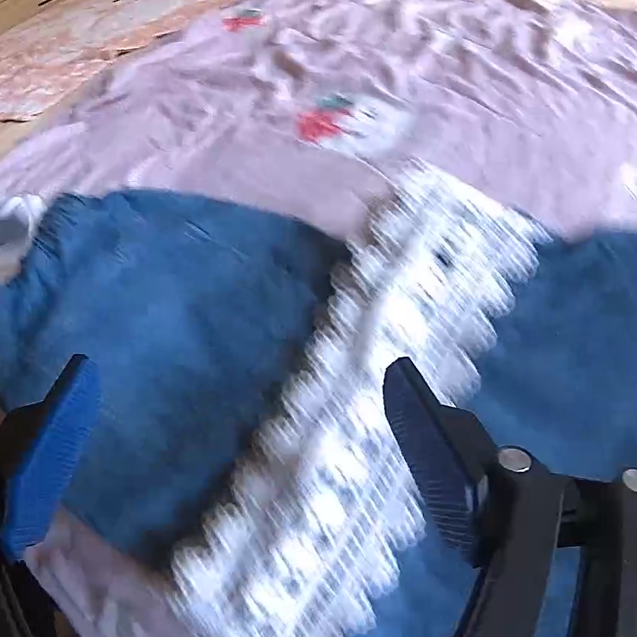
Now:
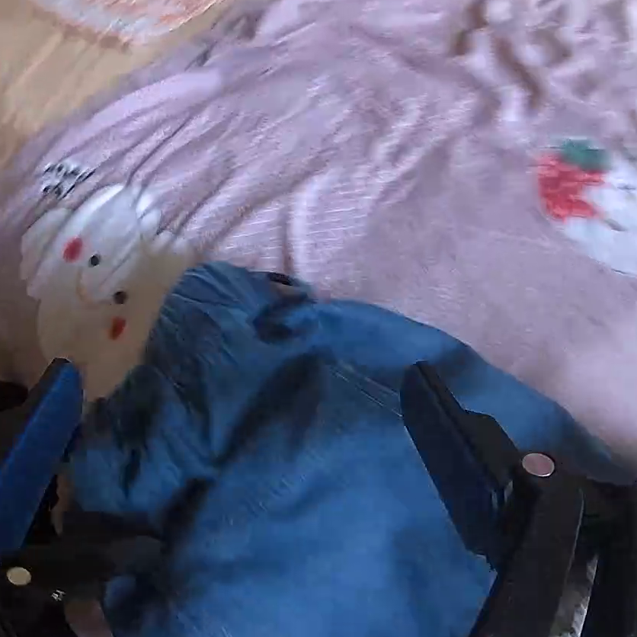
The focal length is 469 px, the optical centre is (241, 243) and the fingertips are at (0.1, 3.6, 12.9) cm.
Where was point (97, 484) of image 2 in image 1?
out of view
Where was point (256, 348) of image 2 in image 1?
[87, 214]
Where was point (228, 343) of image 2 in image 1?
[71, 215]
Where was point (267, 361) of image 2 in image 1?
[93, 219]
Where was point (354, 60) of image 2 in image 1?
[173, 92]
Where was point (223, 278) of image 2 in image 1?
[72, 195]
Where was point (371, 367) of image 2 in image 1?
[156, 214]
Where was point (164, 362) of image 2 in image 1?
[37, 238]
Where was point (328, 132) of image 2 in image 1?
[154, 136]
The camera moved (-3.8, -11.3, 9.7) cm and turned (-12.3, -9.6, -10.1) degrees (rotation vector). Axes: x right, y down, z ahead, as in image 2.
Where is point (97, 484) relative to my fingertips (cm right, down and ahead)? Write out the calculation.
In image 1: out of view, so can't triangulate
Depth ≈ 14.0 cm
Right of the camera ≈ -4.9 cm
Down from the camera ≈ 8.3 cm
Offset = (right, down, depth) - fingertips = (-4.9, 8.3, 14.0) - (0.1, 3.6, 12.9) = (-5.0, 4.7, 1.1) cm
Is that point where the fingertips would close? no
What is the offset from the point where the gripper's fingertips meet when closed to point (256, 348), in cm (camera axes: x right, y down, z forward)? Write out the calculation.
In image 1: (87, 214)
Lens distortion: small
Corrected for the turn = (87, 214) rotated by (12.3, 9.6, 10.1) degrees = (182, 93)
Parallax in y = 93 - 348 = -255 px
Pixels from centre = 93 - 243 = -150 px
Depth = (focal length * move down - pixels from centre * move ahead) / parallax = (469 * (-11.3) - (-150) * 9.7) / (-255) = (-5299.7 - (-1455)) / (-255) = -3844.7 / (-255) = 15.1 cm
Right of the camera = (x - centre x) * depth / focal length = (256 - 241) * 15.1 / 469 = 0.5 cm
Down from the camera = (y - centre y) * depth / focal length = (348 - 243) * 15.1 / 469 = 3.4 cm
Offset = (right, down, depth) - fingertips = (0.5, 3.4, 15.1) - (0.1, 3.6, 12.9) = (0.4, -0.2, 2.2) cm
Is that point where the fingertips would close? no
